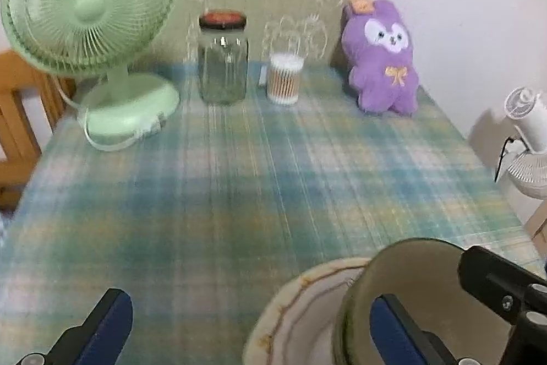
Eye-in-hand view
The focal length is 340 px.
A scan reads the image's pixels row by row starting from the bottom. Which does it reach first, the purple plush rabbit at <378, 46> or the white fan at <537, 161>?
Options: the white fan | the purple plush rabbit
-> the white fan
If a vertical line swept across the image from left to right, which would it hit last: the white fan at <537, 161> or the purple plush rabbit at <378, 46>?
Options: the white fan | the purple plush rabbit
-> the white fan
Which way should a virtual pan shift the view, left or right, so that the white fan at <537, 161> drifts toward the centre?
Options: left | right
-> right
Lit by the same flash from equal distance, which of the purple plush rabbit at <378, 46> or the small white-capped container at <283, 74> would block less of the light?
Options: the purple plush rabbit | the small white-capped container
-> the small white-capped container
From a fixed spot the same distance from both, which of the purple plush rabbit at <378, 46> or the small white-capped container at <283, 74> would need more zoom to fill the frame?
Options: the small white-capped container | the purple plush rabbit
-> the small white-capped container
